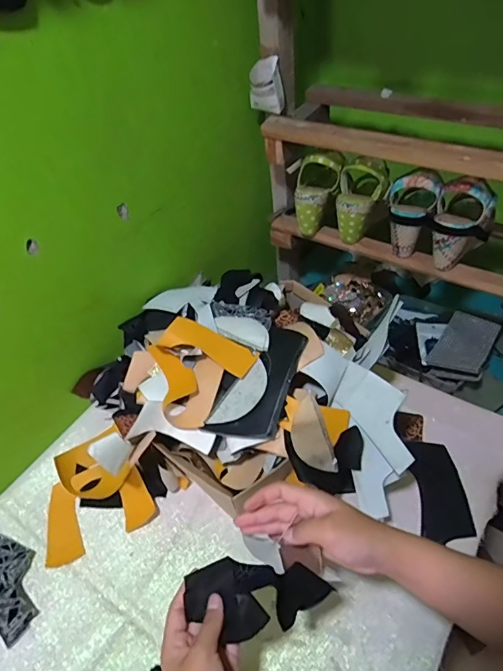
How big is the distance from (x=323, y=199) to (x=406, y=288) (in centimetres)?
43.2

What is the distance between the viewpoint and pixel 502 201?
945 millimetres

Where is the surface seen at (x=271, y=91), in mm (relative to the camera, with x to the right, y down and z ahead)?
(34, -420, 745)

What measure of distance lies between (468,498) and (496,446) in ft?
0.32

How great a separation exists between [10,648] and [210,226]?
0.72m

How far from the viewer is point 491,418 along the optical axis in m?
0.66

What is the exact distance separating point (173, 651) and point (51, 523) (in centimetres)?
32.7

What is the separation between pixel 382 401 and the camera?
0.54 metres

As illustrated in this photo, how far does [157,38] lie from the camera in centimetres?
61.6

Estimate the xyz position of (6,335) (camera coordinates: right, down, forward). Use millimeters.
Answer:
(-326, 0, 576)

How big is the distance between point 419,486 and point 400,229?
40.8 centimetres

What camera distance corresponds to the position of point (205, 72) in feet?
2.37

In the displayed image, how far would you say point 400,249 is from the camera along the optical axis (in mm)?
765

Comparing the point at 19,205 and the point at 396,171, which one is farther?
the point at 396,171

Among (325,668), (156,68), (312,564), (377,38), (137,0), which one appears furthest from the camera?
(377,38)

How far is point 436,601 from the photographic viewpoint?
1.264 feet

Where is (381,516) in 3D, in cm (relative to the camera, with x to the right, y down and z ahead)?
(16.4, 22.9, 55.0)

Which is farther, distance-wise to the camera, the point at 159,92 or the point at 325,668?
the point at 159,92

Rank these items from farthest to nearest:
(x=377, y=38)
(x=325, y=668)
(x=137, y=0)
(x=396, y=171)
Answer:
(x=377, y=38)
(x=396, y=171)
(x=137, y=0)
(x=325, y=668)

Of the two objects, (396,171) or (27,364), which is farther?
(396,171)

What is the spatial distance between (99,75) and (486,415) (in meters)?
0.73

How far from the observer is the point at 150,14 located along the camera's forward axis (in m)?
0.59

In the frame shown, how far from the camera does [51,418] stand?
70.6 centimetres
